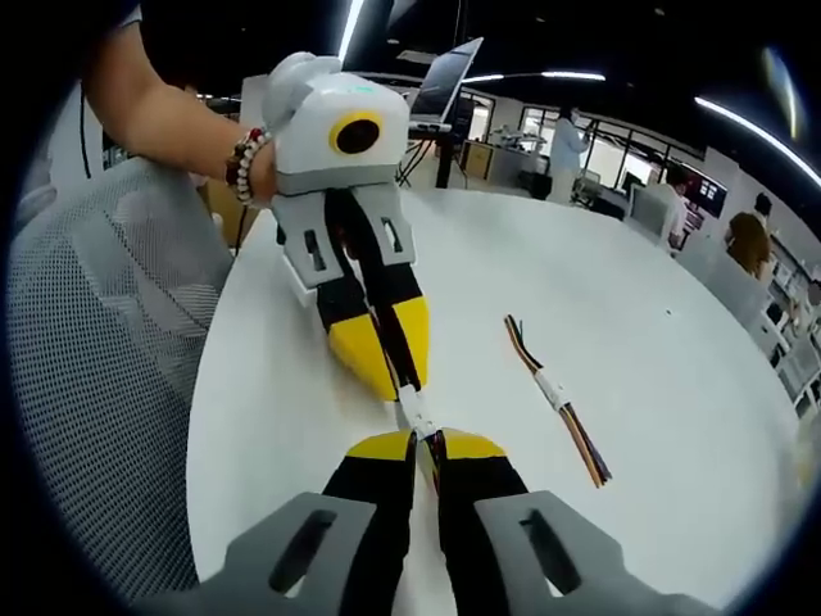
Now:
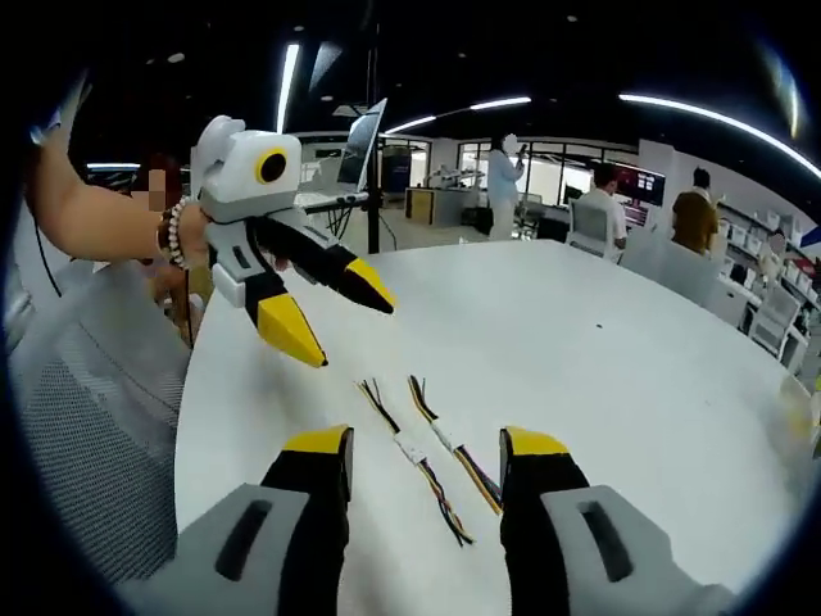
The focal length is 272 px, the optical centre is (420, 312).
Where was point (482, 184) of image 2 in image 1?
[543, 150]
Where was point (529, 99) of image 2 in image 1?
[603, 78]
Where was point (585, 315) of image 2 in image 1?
[654, 298]
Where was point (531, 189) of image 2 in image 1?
[591, 166]
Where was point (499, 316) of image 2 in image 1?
[581, 275]
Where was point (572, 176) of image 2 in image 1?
[633, 164]
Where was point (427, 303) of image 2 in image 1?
[510, 245]
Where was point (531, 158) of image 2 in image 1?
[595, 136]
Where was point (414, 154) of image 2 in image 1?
[477, 109]
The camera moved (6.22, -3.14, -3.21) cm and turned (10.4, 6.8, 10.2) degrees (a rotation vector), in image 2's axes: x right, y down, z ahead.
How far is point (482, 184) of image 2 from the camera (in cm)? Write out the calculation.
Same point in image 1: (543, 150)
Lens distortion: too large to triangulate
Depth by eye ≈ 508.6 cm
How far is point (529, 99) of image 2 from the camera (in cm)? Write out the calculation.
Same point in image 1: (603, 78)
Lens distortion: too large to triangulate
Depth by eye ≈ 323.8 cm
